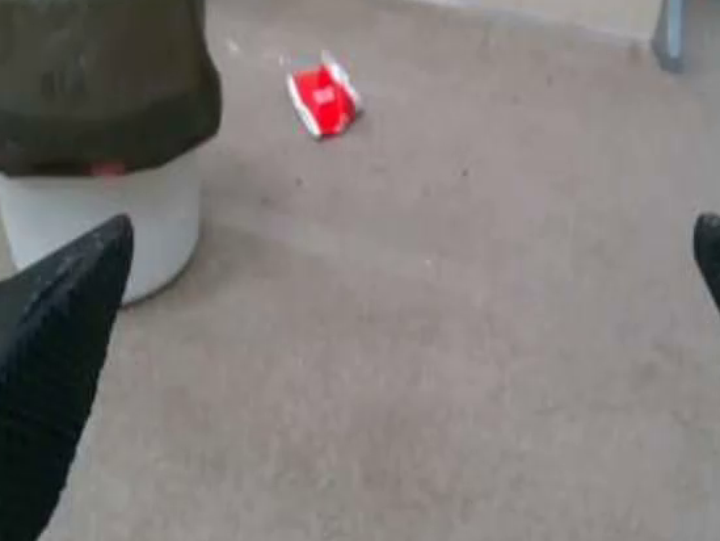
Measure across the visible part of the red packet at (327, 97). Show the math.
True size ≈ 9.3 cm
Opposite edges: (296, 112), (352, 86)
Size in pixels = √((352 − 296)² + (112 − 86)²) = 62 px
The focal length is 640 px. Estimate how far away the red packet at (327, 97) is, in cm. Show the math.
Distance = focal length × true size ÷ size in pixels = 640 × 9.3 ÷ 62 = 96.0 cm
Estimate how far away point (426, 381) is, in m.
0.610
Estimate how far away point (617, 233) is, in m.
0.823
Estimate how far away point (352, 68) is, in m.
1.155
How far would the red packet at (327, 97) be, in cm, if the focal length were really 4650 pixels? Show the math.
Distance = focal length × true size ÷ size in pixels = 4650 × 9.3 ÷ 62 = 697.5 cm
